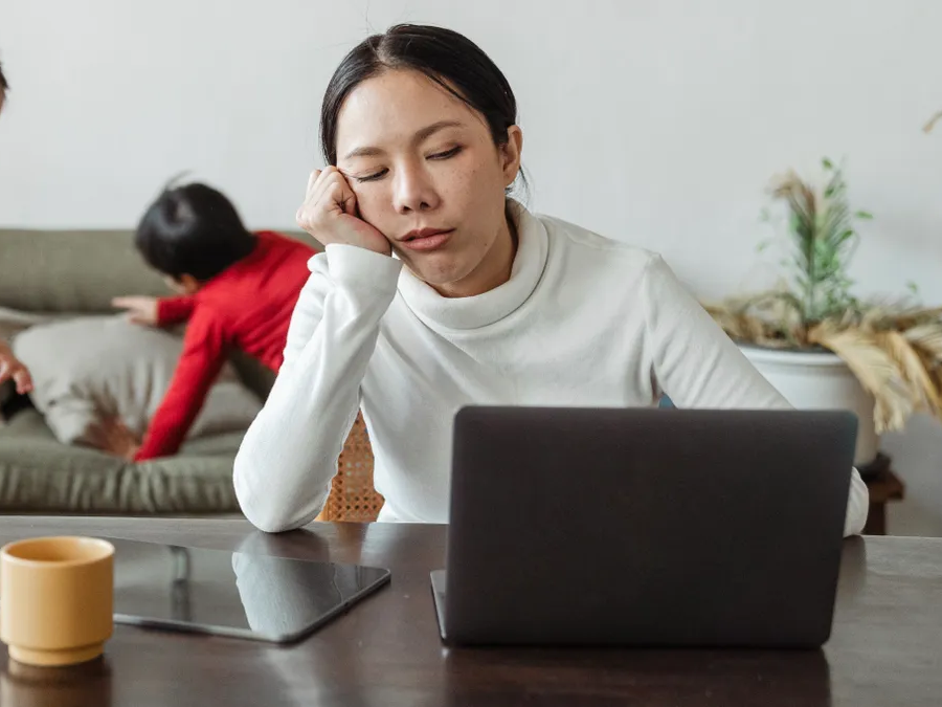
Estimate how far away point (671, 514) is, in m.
0.892
